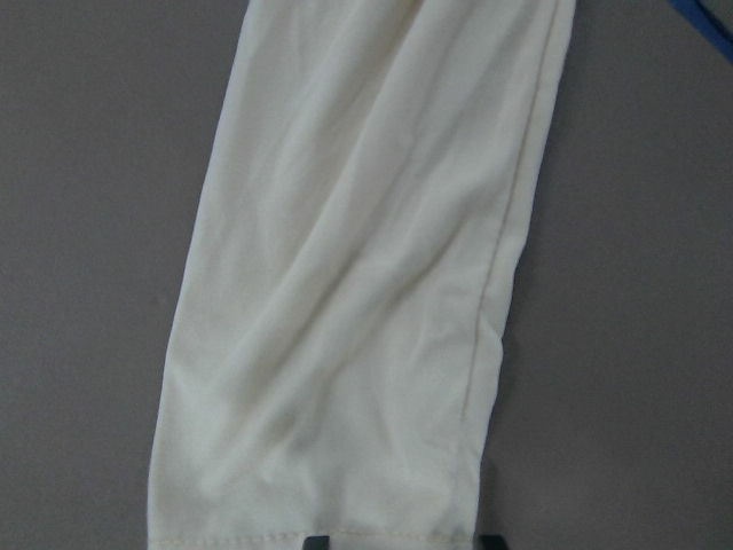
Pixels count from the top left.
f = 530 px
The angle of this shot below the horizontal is 84°.
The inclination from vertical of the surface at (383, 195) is 88°.
